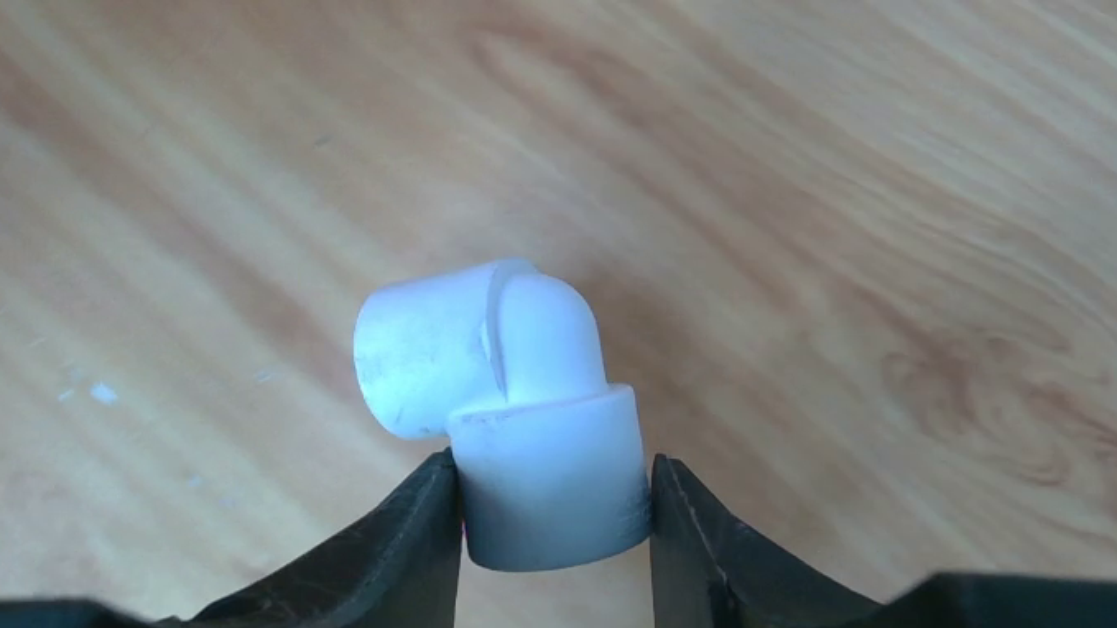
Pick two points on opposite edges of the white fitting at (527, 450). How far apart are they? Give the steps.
Physical size ~ 6.1 cm
Edge pixels: (437, 277), (585, 561)
Apparent size = sqrt((585 - 437)**2 + (561 - 277)**2) = 320 px
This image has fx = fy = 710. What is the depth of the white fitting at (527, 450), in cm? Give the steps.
Distance = focal length * physical size / apparent size = 710 * 6.1 / 320 = 13.5 cm
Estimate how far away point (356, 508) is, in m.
0.194
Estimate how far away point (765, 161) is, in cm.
16.2
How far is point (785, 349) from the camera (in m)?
0.166
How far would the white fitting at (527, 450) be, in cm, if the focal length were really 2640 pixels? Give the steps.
Distance = focal length * physical size / apparent size = 2640 * 6.1 / 320 = 50.3 cm
